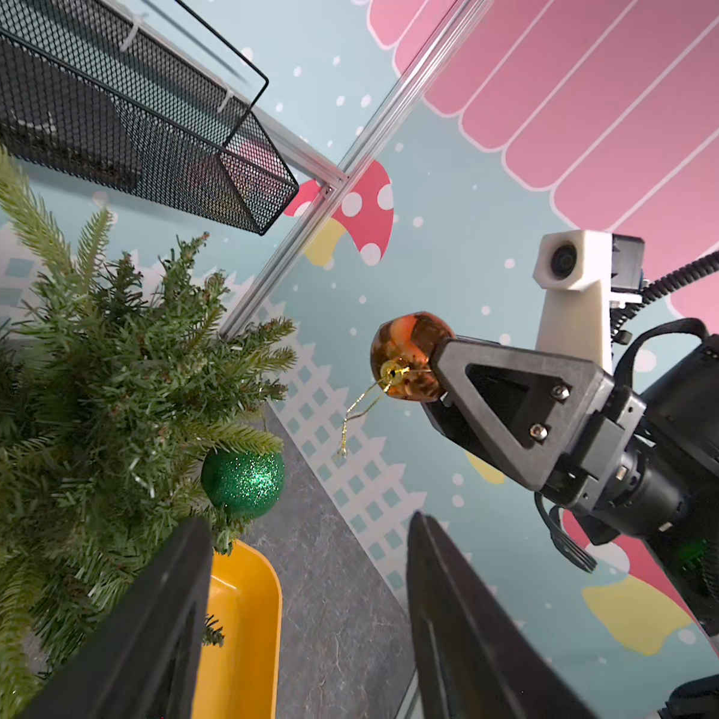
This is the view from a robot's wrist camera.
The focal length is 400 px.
Query: How much does the wrist need to advance for the fingertips to be even with the glittery green ball at (244, 480)?
Result: 13.1 centimetres
Query: Compute the lateral displacement of the tree at (24, 488) from the center of the fingertips.
Result: 13.5 centimetres left
Query: The glittery green ball at (244, 480): left or right of the hand?
Result: Left
Query: How far in front of the tool tip does the tree at (24, 488) sit along the approach axis, ignoring sideways offset?
Result: 8.3 centimetres
